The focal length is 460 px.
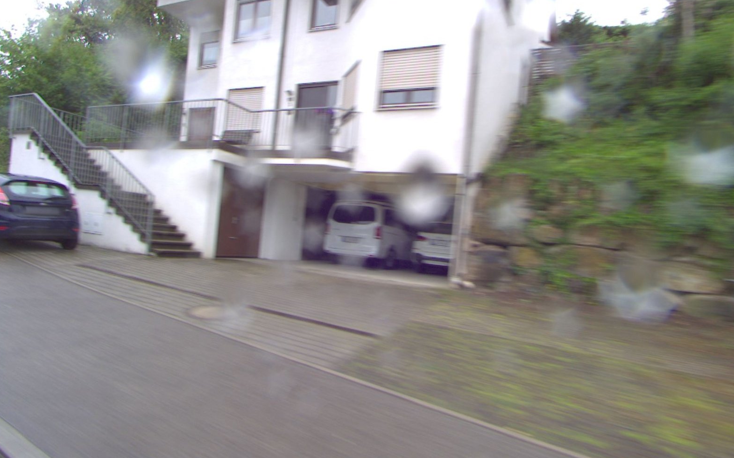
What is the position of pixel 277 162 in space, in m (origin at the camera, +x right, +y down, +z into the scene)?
(-2.14, -1.55, 11.11)

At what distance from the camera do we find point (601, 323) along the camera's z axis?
7.30m

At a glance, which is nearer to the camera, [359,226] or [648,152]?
[648,152]

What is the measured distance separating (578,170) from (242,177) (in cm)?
820

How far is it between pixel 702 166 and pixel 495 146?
13.6 feet

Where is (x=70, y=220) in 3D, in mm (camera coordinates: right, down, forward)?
(-6036, -157, 9404)

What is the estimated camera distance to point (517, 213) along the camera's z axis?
30.7 ft

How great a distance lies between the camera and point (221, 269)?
9508 millimetres

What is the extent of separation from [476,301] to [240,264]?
5428 mm

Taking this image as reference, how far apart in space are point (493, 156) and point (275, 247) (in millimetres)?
6416

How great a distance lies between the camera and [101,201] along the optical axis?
1068 cm

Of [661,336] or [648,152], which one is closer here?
[661,336]

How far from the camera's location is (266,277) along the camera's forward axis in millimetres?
9291

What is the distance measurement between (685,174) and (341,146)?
748 cm

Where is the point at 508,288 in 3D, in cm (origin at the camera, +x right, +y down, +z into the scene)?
(277, 113, 898)

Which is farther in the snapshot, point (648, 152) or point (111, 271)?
point (648, 152)

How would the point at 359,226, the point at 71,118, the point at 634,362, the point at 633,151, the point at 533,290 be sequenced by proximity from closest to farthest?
the point at 634,362 → the point at 533,290 → the point at 633,151 → the point at 359,226 → the point at 71,118

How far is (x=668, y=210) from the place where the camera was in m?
8.17

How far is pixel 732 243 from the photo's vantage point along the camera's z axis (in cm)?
760

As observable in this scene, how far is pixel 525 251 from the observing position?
895cm

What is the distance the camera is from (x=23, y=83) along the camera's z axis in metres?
15.3

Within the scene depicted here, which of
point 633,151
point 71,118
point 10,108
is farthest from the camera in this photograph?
point 71,118

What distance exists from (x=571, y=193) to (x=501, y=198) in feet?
4.42
